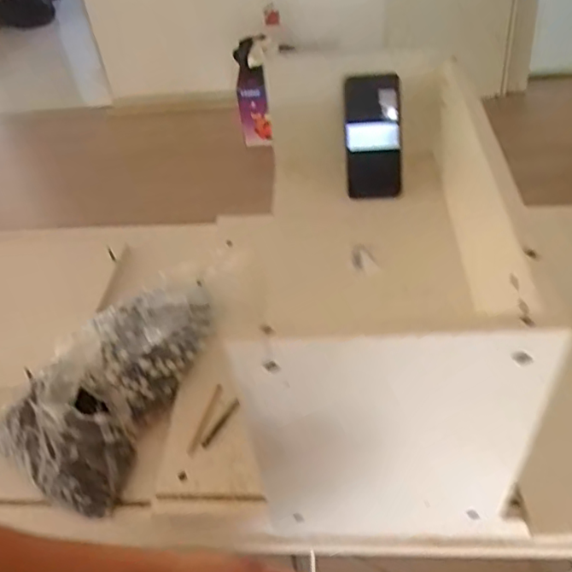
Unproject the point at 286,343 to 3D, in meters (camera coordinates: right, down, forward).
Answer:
(0.000, 0.044, 0.452)

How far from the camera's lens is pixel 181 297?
918mm

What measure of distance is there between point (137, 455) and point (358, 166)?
50.3 centimetres

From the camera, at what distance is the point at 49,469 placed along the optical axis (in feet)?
2.518

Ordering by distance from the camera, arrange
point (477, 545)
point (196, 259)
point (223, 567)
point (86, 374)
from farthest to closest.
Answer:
point (196, 259) → point (86, 374) → point (477, 545) → point (223, 567)

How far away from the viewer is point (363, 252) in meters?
0.745

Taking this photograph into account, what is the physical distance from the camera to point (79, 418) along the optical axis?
0.781 m

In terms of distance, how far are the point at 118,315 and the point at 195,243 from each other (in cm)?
23.6

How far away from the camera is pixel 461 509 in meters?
0.648

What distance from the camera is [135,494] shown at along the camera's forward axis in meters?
0.778

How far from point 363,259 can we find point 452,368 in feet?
0.990

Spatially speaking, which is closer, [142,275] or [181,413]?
[181,413]

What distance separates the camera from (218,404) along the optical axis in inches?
33.46

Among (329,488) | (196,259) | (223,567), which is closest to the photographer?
(223,567)

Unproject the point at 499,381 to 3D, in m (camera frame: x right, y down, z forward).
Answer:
(0.172, 0.076, 0.469)

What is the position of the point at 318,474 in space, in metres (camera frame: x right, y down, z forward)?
(0.034, 0.191, 0.599)

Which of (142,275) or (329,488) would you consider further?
(142,275)

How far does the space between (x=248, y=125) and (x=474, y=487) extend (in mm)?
2326

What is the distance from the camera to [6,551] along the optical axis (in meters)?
0.446

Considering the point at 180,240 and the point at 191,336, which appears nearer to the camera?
the point at 191,336

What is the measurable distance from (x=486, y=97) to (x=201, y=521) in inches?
95.31

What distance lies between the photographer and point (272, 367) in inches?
18.26

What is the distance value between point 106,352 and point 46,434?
0.137m
